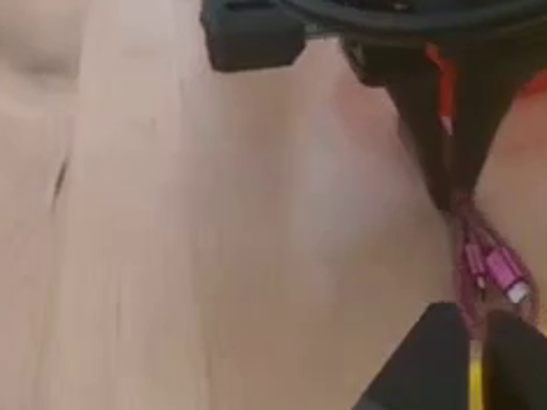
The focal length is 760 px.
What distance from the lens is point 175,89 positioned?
39.4 cm

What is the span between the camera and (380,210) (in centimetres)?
32.5

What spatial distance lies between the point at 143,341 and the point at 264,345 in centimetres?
4.0

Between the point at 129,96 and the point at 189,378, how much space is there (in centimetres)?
17.5

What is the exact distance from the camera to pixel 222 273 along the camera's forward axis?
0.962 ft

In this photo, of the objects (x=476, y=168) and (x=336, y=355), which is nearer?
(x=336, y=355)

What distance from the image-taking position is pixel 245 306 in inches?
11.04

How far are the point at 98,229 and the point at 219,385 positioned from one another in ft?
0.295

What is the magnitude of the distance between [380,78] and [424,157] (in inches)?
1.62

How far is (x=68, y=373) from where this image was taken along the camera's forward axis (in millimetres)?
256

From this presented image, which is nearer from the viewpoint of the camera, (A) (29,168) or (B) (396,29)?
(B) (396,29)

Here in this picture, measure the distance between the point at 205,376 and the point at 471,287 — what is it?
10.5 centimetres

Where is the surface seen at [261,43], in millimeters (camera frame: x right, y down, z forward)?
(-3, -55, 270)

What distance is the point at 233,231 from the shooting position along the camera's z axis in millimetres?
313

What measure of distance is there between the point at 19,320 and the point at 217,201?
0.297 feet

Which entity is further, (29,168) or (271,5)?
(29,168)

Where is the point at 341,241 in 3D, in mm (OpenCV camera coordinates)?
(28, 15, 309)

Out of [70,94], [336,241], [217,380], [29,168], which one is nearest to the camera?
[217,380]

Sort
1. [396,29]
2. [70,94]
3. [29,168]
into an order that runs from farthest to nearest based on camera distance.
1. [70,94]
2. [29,168]
3. [396,29]

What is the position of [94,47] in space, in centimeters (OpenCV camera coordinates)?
(-8.9, -8.1, 42.2)

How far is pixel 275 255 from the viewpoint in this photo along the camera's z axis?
30.2 centimetres

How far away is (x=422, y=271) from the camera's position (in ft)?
0.972

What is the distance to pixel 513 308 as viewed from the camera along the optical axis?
11.04 inches
